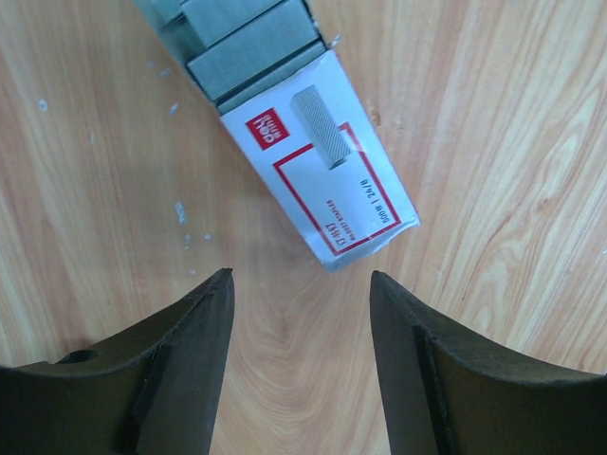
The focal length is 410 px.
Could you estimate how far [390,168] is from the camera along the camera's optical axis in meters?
0.133

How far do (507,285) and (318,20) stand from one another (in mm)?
133

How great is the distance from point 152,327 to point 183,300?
0.063 ft

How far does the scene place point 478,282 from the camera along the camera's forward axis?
0.175 m

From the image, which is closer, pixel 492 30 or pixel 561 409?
pixel 561 409

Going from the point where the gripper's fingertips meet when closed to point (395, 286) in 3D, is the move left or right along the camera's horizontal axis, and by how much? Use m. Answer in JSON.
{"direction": "right", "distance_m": 0.029}

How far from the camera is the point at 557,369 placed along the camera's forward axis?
0.069m

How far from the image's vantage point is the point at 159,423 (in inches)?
2.75

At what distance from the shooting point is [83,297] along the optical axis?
0.548 feet

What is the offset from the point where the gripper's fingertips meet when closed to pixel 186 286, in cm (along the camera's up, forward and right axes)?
(-0.5, 1.8, -4.7)

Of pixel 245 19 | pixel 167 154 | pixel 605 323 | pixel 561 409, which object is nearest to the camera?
pixel 561 409

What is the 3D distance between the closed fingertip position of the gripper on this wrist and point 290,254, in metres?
0.016

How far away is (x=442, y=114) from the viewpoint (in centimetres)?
13.6

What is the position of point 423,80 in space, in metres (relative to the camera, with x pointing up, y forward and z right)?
(0.047, 0.130, 0.038)

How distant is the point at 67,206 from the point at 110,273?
31 mm

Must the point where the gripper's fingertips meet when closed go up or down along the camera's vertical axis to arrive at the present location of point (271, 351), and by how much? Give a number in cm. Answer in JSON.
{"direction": "down", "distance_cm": 3.9}

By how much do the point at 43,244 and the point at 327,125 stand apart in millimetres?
115

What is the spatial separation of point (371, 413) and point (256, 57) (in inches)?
7.39

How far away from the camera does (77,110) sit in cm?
12.9

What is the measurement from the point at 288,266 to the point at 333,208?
0.038 metres

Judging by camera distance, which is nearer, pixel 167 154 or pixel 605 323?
pixel 167 154

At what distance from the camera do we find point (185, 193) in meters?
0.146

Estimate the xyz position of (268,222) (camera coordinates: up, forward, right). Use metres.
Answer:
(0.002, 0.154, -0.013)

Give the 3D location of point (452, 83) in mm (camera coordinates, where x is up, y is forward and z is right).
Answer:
(46, 131, 48)

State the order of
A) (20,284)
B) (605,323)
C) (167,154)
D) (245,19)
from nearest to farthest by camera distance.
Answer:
(245,19) < (167,154) < (20,284) < (605,323)

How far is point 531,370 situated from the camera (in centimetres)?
6.7

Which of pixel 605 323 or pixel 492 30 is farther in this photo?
pixel 605 323
